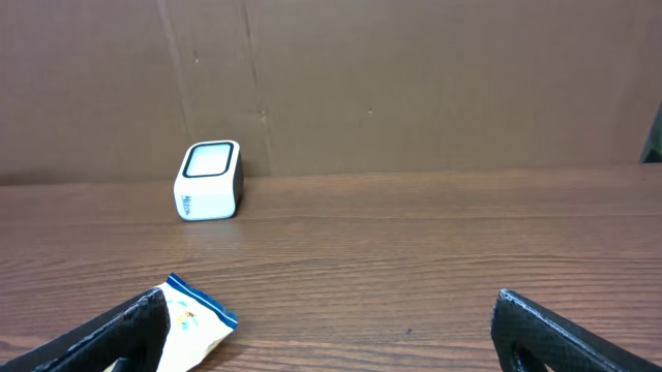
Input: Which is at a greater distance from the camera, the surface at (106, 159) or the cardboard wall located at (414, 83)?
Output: The surface at (106, 159).
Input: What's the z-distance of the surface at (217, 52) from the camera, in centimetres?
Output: ~57.0 cm.
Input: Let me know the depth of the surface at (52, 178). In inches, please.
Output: ~28.0 in.
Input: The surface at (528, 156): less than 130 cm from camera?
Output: Yes.
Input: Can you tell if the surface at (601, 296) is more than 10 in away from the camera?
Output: Yes.
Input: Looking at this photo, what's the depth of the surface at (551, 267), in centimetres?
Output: ~36.8 cm.
